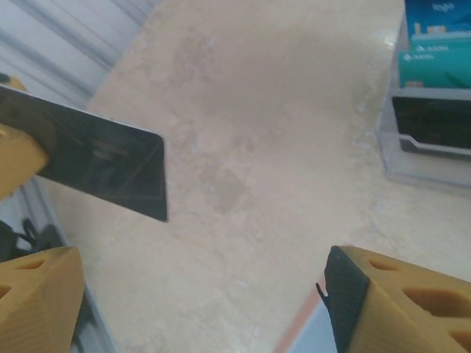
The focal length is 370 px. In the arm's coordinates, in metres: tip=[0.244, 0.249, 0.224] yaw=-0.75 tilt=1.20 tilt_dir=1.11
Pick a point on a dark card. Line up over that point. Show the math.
Dark card: pixel (92, 153)
Going straight down, the gripper lands at: (409, 347)
Gap right in the image ≈ -0.042 m
Gap up in the image ≈ 0.044 m
Image right, in the arm's axes = (cos(yaw), sin(yaw)) = (cos(-0.75), sin(-0.75)) = (0.732, -0.682)
Image up, in the arm's axes = (-sin(yaw), cos(yaw)) = (0.682, 0.732)
Move = gap right × image right + gap up × image up = -0.042 × (0.732, -0.682) + 0.044 × (0.682, 0.732) = (-0.001, 0.061) m
Target = tip + move = (0.244, 0.249) + (-0.001, 0.061) = (0.243, 0.310) m
Distance to move = √((-0.001)² + 0.061²) = 0.061 m
Already lined up (within 0.02 m)? 0.061 ≥ 0.02, so no
